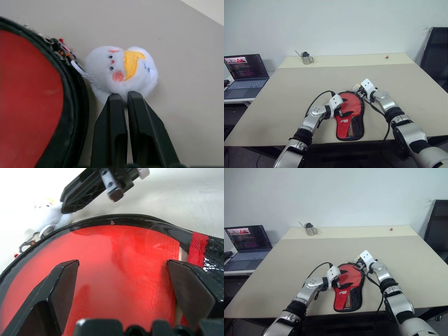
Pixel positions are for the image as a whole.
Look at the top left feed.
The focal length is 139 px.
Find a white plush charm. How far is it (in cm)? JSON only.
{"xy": [120, 72], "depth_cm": 9.5}
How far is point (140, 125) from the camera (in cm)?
6.3
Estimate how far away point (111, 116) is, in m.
0.068
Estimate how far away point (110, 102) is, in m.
0.076
